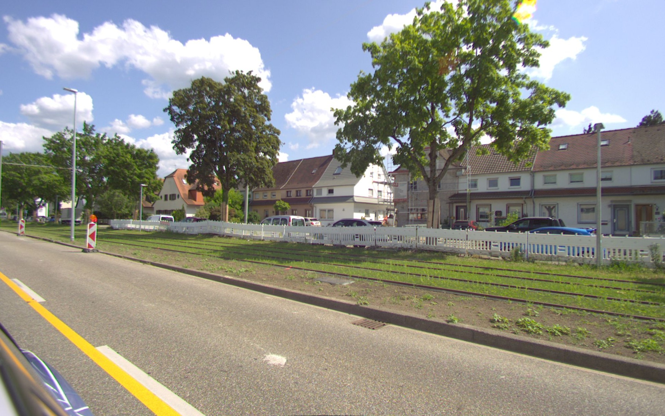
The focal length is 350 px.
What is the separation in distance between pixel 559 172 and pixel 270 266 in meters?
26.6

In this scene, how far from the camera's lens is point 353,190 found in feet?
133

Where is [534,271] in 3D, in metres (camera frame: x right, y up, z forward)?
(6.51, -1.96, 10.85)

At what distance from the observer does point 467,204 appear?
31.9 m

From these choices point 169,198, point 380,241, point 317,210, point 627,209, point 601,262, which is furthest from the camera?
point 169,198

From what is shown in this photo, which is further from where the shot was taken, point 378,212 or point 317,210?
point 317,210

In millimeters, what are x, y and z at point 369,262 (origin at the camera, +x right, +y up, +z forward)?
(1539, -2002, 12793)

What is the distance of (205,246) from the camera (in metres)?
19.1

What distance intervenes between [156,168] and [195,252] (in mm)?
28173

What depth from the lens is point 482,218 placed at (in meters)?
34.0

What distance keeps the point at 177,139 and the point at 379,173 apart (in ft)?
83.0

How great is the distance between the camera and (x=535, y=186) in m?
28.6

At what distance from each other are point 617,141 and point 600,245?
918 inches

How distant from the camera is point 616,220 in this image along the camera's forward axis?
82.5 feet

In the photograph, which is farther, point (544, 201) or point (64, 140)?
point (64, 140)

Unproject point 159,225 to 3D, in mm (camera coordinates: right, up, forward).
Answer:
(-15500, -1721, 31961)

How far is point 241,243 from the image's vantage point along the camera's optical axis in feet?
70.2

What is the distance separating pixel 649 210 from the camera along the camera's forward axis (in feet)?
79.1

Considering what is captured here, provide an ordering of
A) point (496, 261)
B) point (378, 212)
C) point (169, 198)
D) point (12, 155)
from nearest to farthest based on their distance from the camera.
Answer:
point (496, 261) → point (378, 212) → point (169, 198) → point (12, 155)

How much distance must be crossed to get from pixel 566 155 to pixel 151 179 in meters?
40.1

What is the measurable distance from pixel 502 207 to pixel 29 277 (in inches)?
1229

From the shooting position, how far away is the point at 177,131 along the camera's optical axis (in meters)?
27.7

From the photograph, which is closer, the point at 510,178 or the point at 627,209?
the point at 627,209
